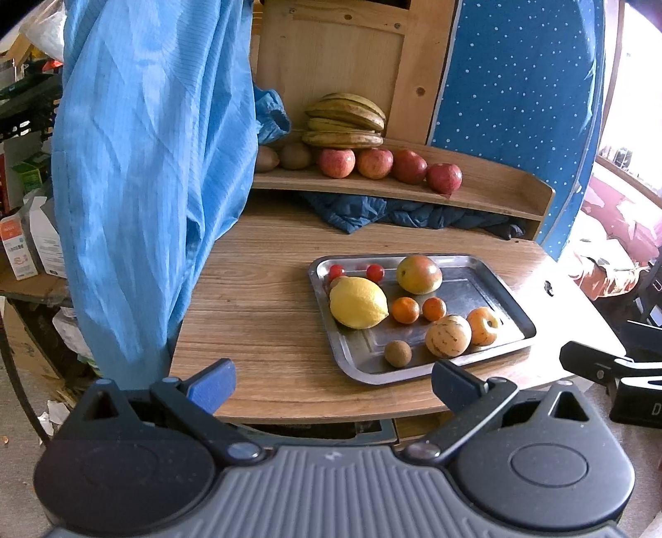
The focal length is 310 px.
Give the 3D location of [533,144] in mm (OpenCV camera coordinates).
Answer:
(476, -340, 560)

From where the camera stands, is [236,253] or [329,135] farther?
[329,135]

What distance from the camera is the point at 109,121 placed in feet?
0.609

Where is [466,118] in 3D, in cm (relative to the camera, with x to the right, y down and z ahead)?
(27.6, -35.1, 52.6)

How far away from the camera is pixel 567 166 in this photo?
1.819 feet

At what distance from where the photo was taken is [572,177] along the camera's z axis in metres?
0.564

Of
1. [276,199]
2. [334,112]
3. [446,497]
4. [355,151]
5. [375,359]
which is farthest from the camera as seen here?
[276,199]

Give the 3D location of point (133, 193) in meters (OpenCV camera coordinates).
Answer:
(-0.194, -0.090, 0.240)

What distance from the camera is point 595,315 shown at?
42.4 cm

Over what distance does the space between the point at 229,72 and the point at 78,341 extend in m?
0.672

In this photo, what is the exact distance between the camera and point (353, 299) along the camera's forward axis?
0.313 meters

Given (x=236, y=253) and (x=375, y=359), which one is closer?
(x=375, y=359)

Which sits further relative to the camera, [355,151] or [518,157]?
[518,157]

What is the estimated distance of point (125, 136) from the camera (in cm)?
20.9

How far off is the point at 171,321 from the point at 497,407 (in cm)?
32.2

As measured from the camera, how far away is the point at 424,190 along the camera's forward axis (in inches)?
21.18

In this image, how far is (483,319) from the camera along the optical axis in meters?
0.327

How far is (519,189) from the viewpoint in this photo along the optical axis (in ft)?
2.074

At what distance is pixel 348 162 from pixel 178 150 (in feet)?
1.015

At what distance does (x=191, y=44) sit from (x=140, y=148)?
0.407ft

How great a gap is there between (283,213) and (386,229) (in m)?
0.186

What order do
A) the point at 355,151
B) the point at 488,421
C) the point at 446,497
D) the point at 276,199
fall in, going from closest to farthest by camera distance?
1. the point at 446,497
2. the point at 488,421
3. the point at 355,151
4. the point at 276,199

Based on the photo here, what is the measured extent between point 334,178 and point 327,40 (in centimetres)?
27.1
